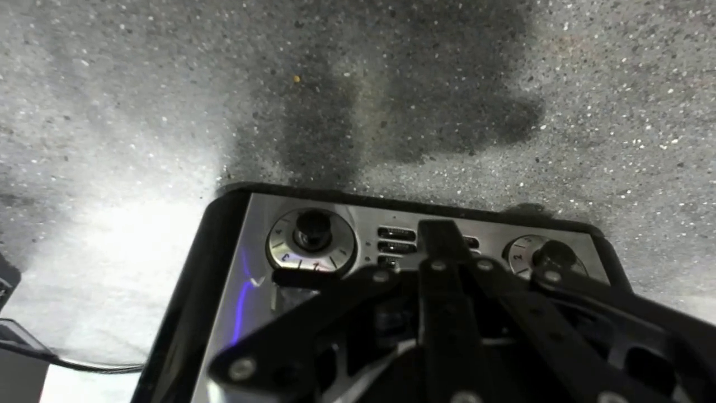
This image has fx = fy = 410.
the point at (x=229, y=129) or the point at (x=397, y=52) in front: the point at (x=397, y=52)
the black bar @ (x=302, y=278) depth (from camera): 19.7 cm
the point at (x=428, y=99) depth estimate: 21.5 cm
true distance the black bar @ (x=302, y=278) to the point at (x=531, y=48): 15.3 cm
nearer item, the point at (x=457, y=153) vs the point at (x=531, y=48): the point at (x=531, y=48)
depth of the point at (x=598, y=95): 21.0 cm
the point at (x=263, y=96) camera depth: 21.5 cm
